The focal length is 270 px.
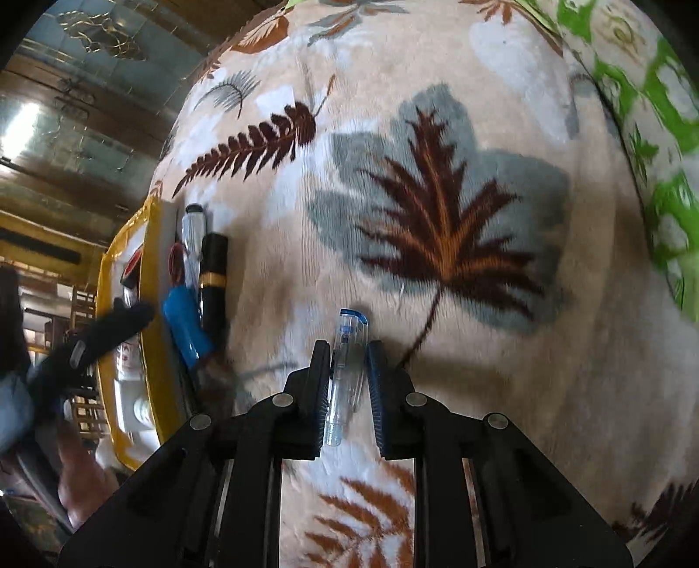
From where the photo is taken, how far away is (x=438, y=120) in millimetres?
124

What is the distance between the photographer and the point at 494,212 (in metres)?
0.104

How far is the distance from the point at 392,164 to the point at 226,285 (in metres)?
0.142

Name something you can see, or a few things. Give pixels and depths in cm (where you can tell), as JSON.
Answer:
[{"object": "tube", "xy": [213, 271], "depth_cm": 18.3}, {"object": "marker", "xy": [192, 245], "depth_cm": 20.1}, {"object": "yellow-rimmed white tray", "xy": [151, 255], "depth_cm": 21.2}, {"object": "clear blue-capped pen", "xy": [347, 372]}]

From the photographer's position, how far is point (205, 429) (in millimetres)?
61

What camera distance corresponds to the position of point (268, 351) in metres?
0.154

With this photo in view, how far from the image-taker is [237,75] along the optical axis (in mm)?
282

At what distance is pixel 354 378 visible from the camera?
12.3 cm

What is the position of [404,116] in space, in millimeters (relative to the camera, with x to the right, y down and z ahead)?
(35, -101, 136)

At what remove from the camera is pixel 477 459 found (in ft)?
0.194

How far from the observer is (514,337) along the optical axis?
0.091 meters

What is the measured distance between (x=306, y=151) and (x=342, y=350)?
132 mm

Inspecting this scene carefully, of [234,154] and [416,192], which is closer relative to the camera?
[416,192]

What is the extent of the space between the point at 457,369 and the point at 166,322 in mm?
237

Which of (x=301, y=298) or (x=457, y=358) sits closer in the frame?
(x=457, y=358)

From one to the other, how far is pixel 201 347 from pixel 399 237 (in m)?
0.158

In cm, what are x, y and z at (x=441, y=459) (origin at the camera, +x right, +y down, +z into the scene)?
(2.3, 4.2, 5.3)

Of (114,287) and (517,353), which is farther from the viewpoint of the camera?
(114,287)
